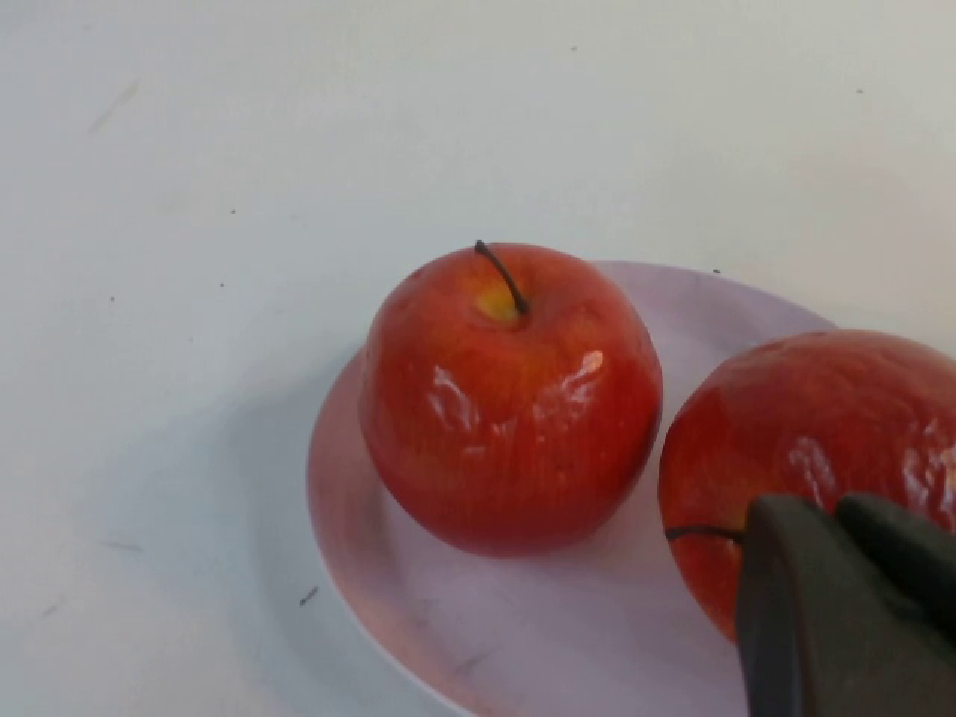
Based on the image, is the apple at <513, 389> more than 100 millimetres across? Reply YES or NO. NO
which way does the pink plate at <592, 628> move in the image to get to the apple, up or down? up
